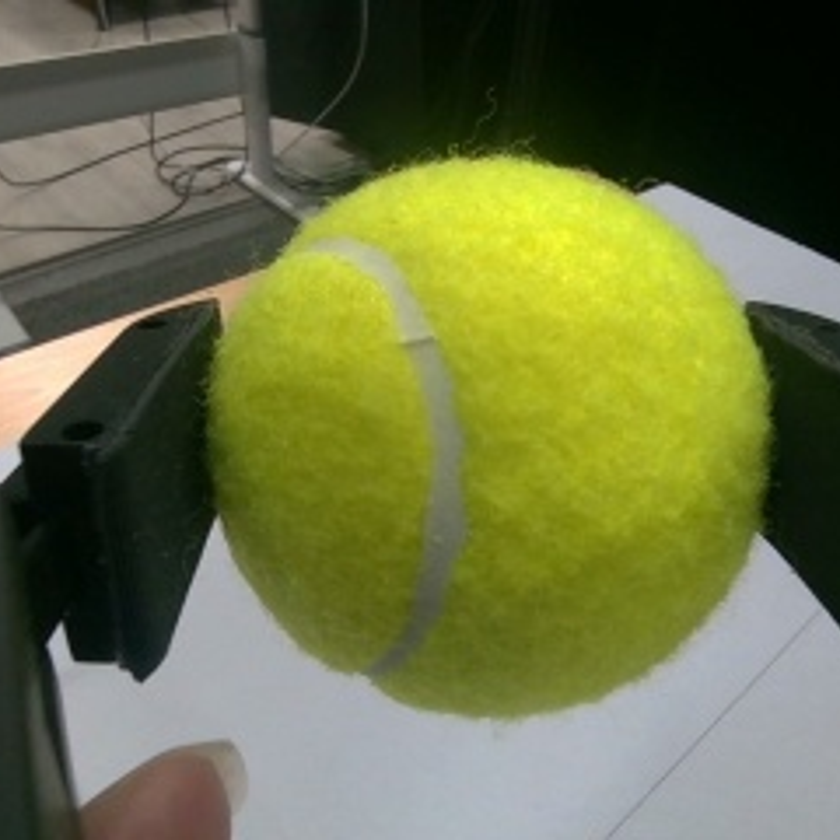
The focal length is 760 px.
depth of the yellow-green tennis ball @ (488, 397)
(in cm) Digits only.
8
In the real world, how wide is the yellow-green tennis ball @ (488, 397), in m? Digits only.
0.07
